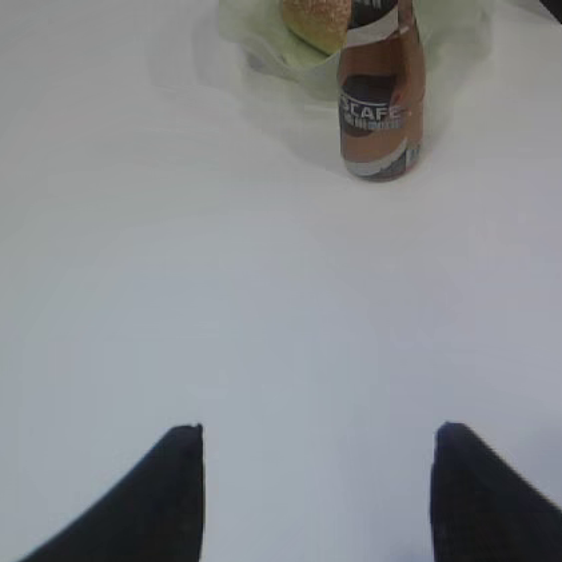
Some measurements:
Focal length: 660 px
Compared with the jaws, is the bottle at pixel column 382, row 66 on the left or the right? Right
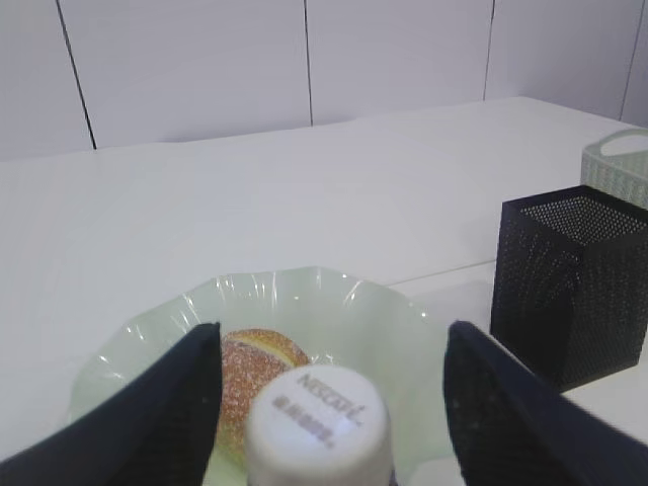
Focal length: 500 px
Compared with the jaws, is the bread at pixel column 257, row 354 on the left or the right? Left
